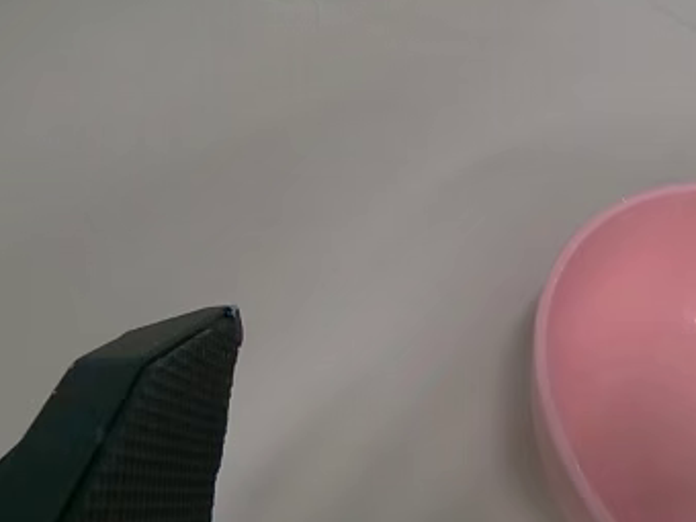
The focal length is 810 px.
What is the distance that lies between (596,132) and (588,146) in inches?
0.42

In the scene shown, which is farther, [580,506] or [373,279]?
[373,279]

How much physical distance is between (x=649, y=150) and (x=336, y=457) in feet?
0.600

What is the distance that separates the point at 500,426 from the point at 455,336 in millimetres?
32

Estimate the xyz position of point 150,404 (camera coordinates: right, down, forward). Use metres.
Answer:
(-0.018, 0.013, 0.078)

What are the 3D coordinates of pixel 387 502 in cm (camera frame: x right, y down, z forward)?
(1.1, 6.5, 21.8)

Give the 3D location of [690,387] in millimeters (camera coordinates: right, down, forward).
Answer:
(104, 39, 236)

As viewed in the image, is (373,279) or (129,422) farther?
(373,279)

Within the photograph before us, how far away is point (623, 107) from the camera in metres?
0.331

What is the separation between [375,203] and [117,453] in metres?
0.218

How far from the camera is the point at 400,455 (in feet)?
0.742

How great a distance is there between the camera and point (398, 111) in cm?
31.3

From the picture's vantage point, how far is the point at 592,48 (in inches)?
13.90

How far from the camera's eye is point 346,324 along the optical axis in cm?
25.1

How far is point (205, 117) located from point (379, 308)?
10.2 cm

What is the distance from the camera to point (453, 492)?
221mm

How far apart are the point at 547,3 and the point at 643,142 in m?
0.093

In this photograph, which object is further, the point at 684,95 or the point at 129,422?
the point at 684,95

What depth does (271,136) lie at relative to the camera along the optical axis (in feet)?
0.980

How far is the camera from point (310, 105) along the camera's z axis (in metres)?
0.310

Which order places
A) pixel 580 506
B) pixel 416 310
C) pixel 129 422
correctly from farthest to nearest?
pixel 416 310 → pixel 580 506 → pixel 129 422

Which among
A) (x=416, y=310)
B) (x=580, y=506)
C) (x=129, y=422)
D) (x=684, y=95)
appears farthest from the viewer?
(x=684, y=95)

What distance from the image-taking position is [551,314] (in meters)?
0.215
